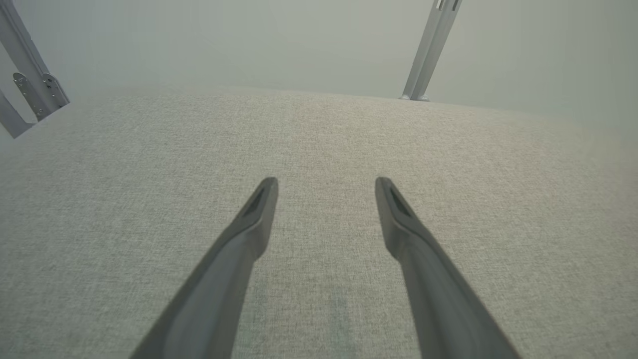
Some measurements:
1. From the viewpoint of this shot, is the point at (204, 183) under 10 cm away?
No.
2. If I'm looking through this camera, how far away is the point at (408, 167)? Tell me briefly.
24.4 cm or so.
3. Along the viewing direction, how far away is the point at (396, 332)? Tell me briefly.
14.0 cm.
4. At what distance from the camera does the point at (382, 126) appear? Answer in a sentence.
Its depth is about 30.3 cm.
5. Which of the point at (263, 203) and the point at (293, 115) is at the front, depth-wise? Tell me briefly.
Going with the point at (263, 203).
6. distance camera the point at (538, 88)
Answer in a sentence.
It's 72.6 cm away.
